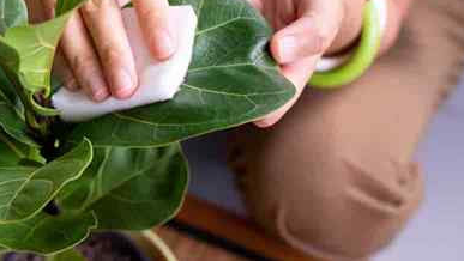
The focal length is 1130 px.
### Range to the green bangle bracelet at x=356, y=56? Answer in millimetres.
751 mm

